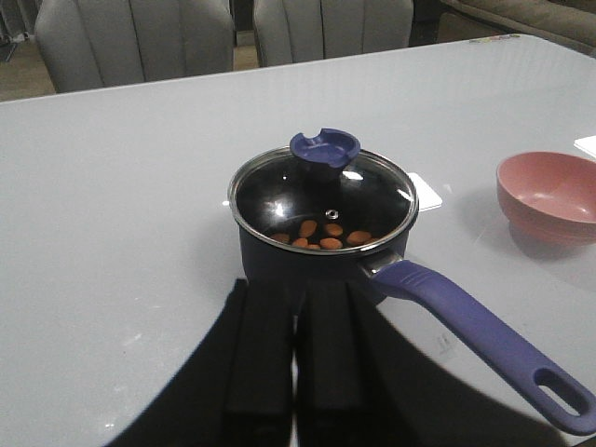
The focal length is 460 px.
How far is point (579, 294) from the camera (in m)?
0.426
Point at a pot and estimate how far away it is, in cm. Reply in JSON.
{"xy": [318, 172], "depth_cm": 38.6}
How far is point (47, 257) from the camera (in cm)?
47.0
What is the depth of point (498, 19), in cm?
151.6
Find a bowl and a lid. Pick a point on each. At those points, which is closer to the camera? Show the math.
Bowl: at (545, 188), depth ≈ 52.0 cm
Lid: at (318, 196), depth ≈ 39.7 cm
Comparison: 39.7 < 52.0
Closer: lid
